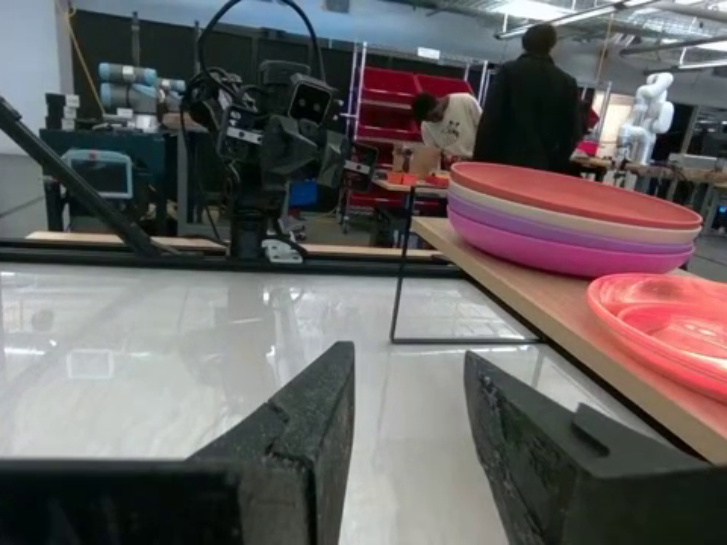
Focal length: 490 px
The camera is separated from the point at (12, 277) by 60.4 centimeters.
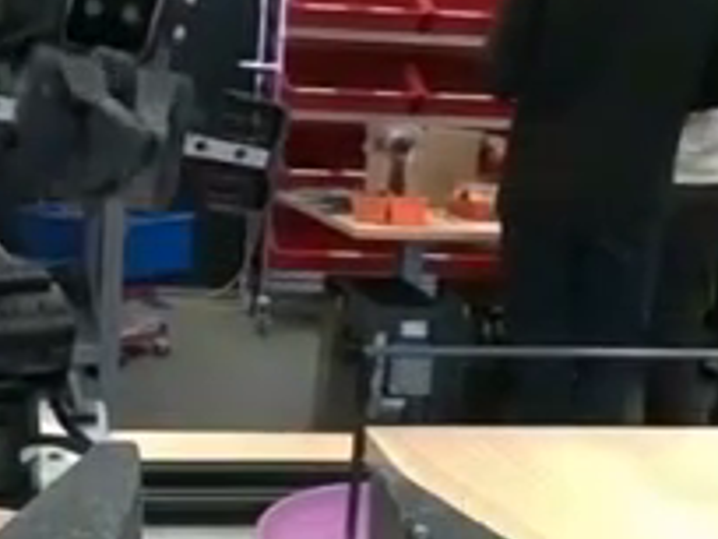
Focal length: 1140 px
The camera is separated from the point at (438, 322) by 294.9 centimeters.
